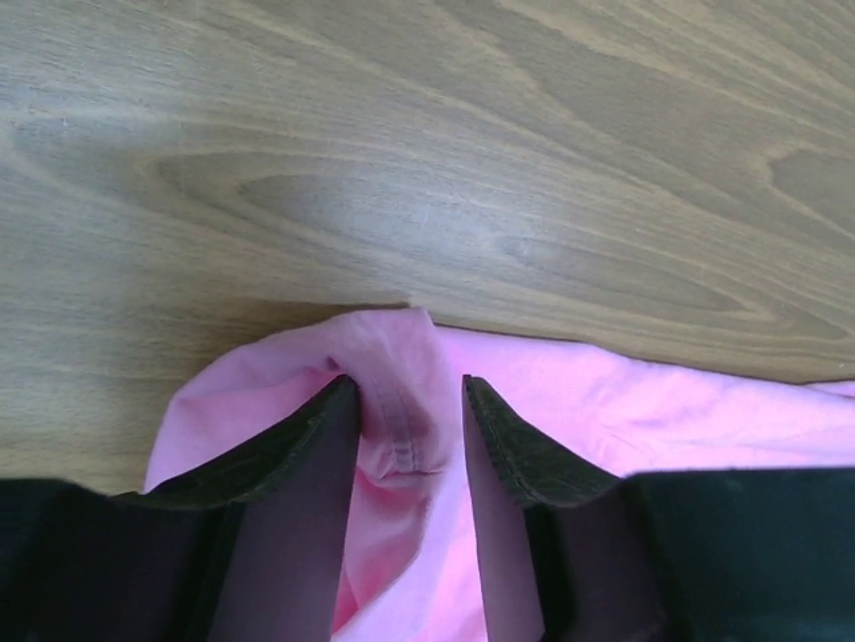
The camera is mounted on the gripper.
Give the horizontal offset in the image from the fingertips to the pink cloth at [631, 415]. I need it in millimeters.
100 millimeters right.
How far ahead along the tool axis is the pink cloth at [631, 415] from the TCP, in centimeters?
4.0 centimeters.
